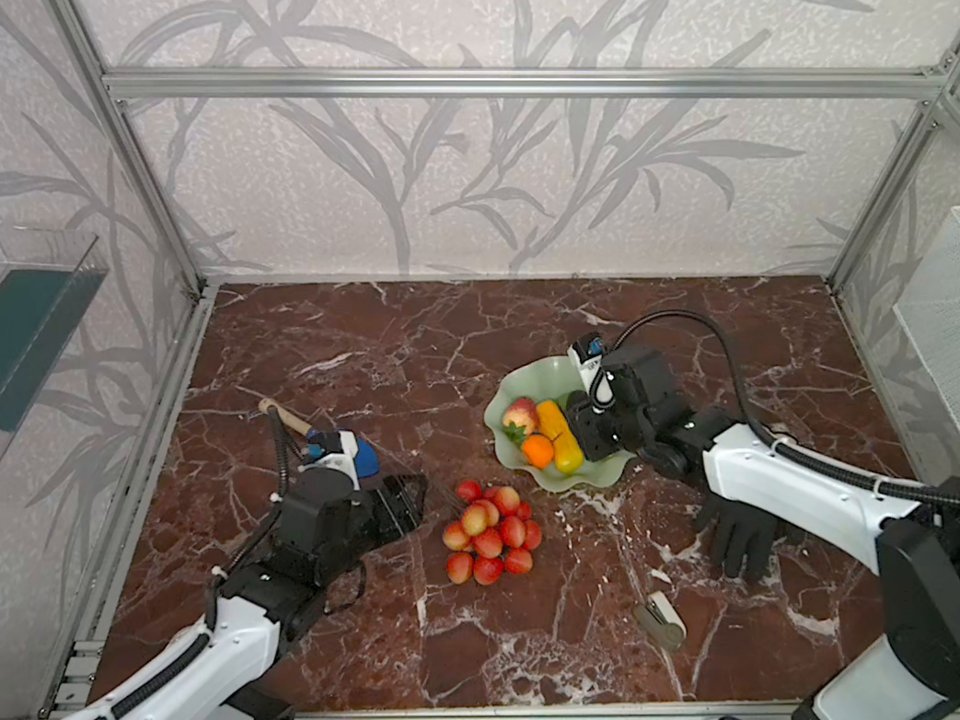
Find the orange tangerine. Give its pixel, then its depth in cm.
(537, 449), 97.5 cm
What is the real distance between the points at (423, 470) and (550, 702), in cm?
34.9
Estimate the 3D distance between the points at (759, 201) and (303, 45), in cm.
77.6
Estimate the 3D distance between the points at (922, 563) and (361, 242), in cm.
97.5
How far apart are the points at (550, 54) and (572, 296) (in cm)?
42.4
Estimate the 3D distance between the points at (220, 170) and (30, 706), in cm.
78.0
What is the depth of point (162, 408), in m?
1.103
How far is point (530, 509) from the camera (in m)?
0.938
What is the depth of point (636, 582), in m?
0.894
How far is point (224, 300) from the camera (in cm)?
121.9
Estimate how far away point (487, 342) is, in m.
1.150
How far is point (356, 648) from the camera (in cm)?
83.7
